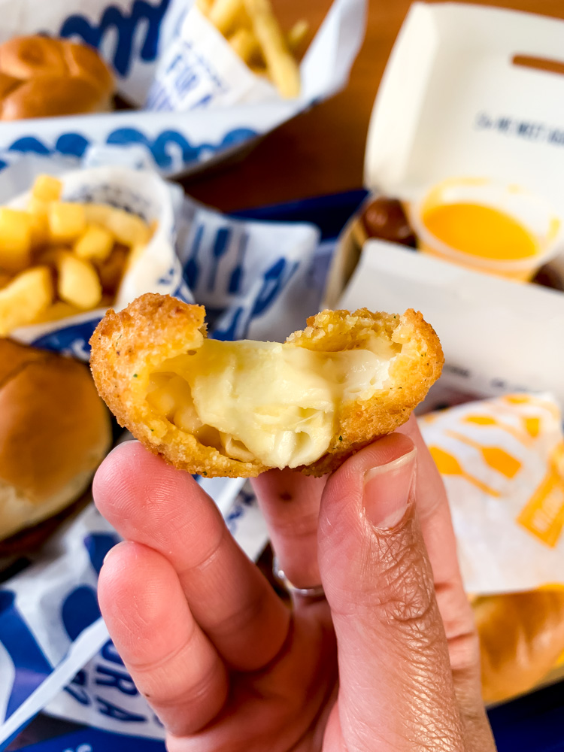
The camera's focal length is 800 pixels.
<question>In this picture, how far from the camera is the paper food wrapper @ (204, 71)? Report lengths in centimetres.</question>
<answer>About 46.7 centimeters</answer>
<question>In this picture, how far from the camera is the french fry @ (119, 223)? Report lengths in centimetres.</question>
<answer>About 37.7 centimeters</answer>
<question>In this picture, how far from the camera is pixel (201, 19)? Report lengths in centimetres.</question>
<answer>About 46.0 centimeters</answer>
